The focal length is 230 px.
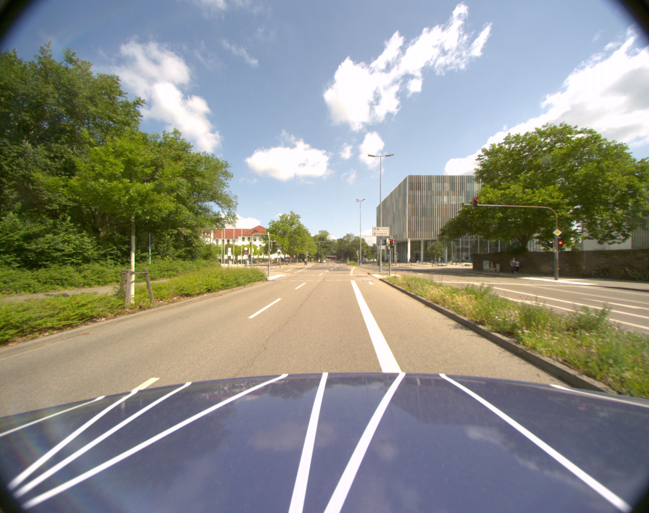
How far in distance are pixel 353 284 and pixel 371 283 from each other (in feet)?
4.33

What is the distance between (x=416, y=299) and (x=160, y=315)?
8295 mm

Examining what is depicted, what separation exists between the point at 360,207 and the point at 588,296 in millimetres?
41840

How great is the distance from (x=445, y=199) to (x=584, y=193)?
5525cm

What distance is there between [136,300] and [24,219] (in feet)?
24.7

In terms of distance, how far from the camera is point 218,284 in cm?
1047

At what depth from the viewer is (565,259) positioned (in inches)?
820

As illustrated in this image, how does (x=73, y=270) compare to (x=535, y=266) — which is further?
(x=535, y=266)

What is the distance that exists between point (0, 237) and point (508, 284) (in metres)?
25.1

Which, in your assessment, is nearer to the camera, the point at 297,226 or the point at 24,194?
the point at 24,194

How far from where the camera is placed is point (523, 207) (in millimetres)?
18333

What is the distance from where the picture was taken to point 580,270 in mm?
19635

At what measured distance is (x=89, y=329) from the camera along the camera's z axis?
207 inches

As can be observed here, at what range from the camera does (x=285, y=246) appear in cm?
4881

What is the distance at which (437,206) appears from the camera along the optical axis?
235 ft

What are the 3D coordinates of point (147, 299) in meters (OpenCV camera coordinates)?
(-5.58, 1.27, 7.14)

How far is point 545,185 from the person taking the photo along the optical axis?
2209cm

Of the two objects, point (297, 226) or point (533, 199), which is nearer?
point (533, 199)

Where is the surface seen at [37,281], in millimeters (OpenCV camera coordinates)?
(-11907, 939, 9422)

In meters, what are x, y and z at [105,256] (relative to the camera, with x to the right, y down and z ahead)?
(-13.07, -0.17, 13.49)

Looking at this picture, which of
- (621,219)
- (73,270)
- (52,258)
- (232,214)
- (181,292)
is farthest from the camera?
(232,214)

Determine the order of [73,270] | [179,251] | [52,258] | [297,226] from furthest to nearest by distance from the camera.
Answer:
[297,226] > [179,251] > [73,270] > [52,258]

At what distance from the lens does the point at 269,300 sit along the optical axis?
9.34m
